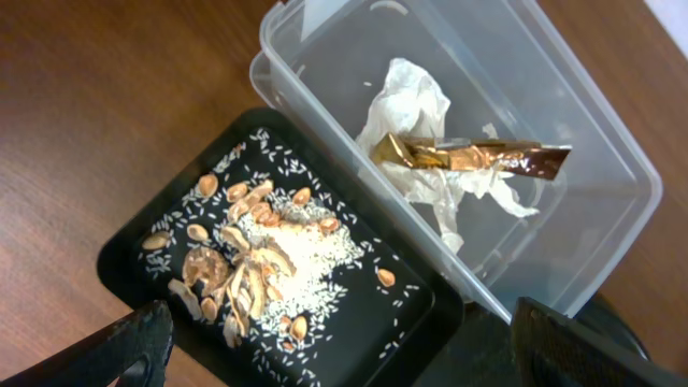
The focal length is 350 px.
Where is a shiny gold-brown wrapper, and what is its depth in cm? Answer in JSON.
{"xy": [521, 157], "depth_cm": 29.8}
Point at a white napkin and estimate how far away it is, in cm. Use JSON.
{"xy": [410, 106], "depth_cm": 33.1}
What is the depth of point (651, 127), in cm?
43.4
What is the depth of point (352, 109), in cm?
33.8
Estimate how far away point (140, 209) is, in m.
0.299
